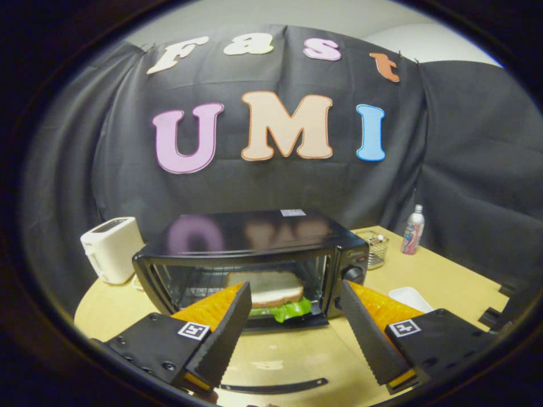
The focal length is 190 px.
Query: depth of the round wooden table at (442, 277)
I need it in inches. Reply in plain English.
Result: It's 12.2 inches away.
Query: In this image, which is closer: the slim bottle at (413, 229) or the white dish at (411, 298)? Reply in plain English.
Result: The white dish sits closer.
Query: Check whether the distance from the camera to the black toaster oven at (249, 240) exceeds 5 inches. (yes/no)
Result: Yes
